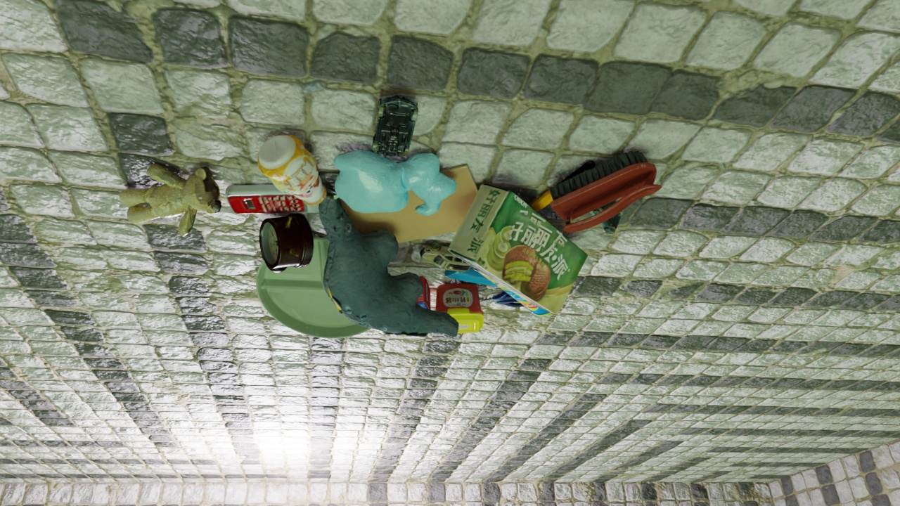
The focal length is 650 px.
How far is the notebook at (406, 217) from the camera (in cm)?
97.1
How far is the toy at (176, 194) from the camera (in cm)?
89.2
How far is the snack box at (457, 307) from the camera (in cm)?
119.4
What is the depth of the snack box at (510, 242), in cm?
98.2
